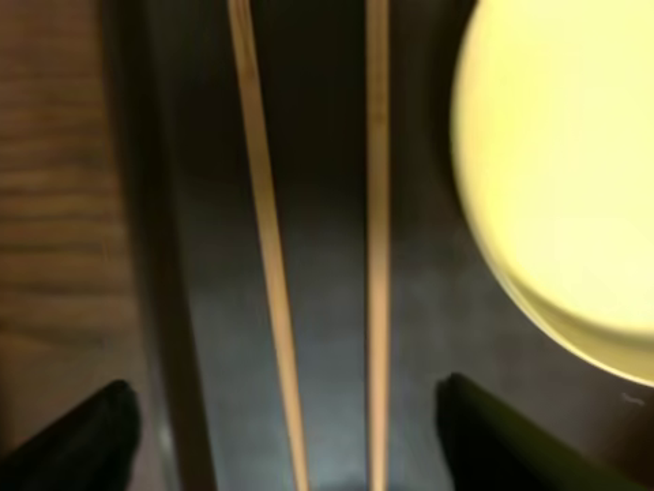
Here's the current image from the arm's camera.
### Going by the picture from the wrist, should the gripper shift up or shift down to point at the yellow plate at (604,177)?
In the gripper's camera frame, the direction toward the yellow plate at (604,177) is up.

### Estimate the distance between the camera and the yellow plate at (604,177). [millimetres] No need to be exact.
From where the picture was taken, the yellow plate at (604,177) is about 169mm away.

